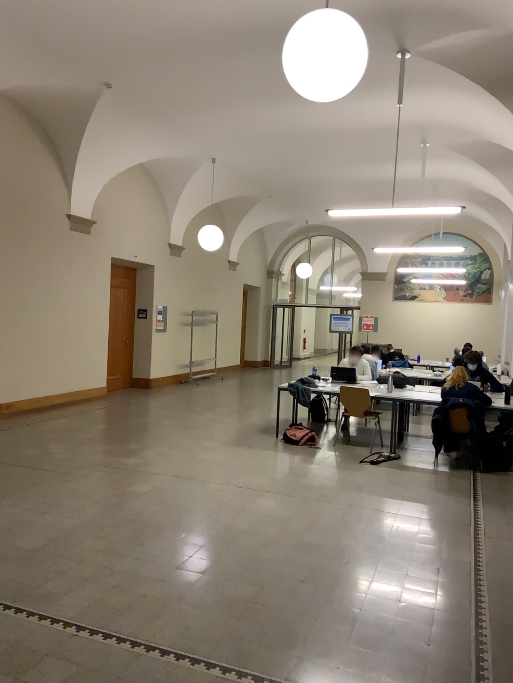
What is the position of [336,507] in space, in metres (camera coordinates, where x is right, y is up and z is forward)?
(0.70, -1.50, 4.93)

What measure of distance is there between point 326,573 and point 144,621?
1.23 m

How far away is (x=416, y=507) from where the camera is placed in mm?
4977

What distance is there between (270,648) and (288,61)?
310 cm

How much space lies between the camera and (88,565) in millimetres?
3619

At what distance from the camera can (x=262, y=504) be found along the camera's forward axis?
4934mm

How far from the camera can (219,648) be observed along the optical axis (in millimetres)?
2803

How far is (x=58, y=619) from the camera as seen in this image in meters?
2.99

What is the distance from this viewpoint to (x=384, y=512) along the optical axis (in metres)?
4.84

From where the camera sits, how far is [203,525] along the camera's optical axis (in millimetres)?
4395

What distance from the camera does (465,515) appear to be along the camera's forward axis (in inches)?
191

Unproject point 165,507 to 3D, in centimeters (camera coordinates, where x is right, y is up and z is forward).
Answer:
(-75, -145, 475)

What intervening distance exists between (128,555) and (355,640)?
63.9 inches

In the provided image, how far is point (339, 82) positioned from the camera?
3217 millimetres

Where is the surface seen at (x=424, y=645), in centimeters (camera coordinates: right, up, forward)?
(87, -161, 293)
